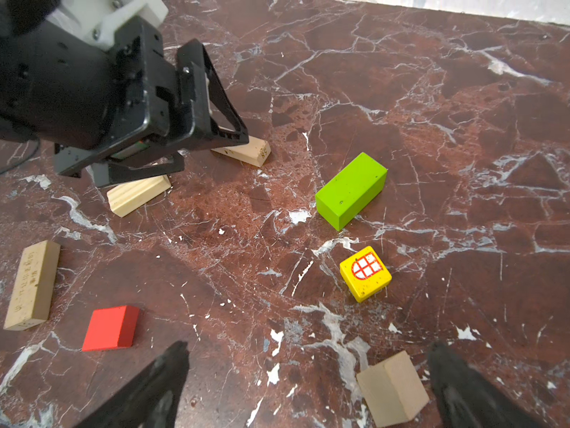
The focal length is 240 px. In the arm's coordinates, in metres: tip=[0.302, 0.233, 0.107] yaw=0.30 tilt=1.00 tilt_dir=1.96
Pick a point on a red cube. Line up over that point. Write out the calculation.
Red cube: pixel (113, 321)
Spot straight below the gripper: (322, 359)
Error right in the image ≈ -0.169 m
Error up in the image ≈ 0.027 m
Image right, in the arm's axes = (cos(yaw), sin(yaw)) = (cos(0.30), sin(0.30)) = (0.955, 0.296)
Image up, in the arm's axes = (-sin(yaw), cos(yaw)) = (-0.296, 0.955)
Move = error right · image right + error up · image up = -0.169 · (0.955, 0.296) + 0.027 · (-0.296, 0.955) = (-0.169, -0.024) m
Target = tip + move = (0.302, 0.233) + (-0.169, -0.024) = (0.133, 0.209) m
Distance to move = √((-0.169)² + (-0.024)²) = 0.171 m
Already lined up (within 0.02 m)? 0.171 ≥ 0.02, so no
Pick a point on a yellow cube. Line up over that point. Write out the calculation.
Yellow cube: pixel (365, 272)
Spot straight below the gripper: (322, 359)
Error right in the image ≈ 0.037 m
Error up in the image ≈ 0.053 m
Image right, in the arm's axes = (cos(yaw), sin(yaw)) = (cos(0.30), sin(0.30)) = (0.955, 0.296)
Image up, in the arm's axes = (-sin(yaw), cos(yaw)) = (-0.296, 0.955)
Move = error right · image right + error up · image up = 0.037 · (0.955, 0.296) + 0.053 · (-0.296, 0.955) = (0.020, 0.062) m
Target = tip + move = (0.302, 0.233) + (0.020, 0.062) = (0.322, 0.295) m
Distance to move = √(0.020² + 0.062²) = 0.065 m
Already lined up (within 0.02 m)? 0.065 ≥ 0.02, so no
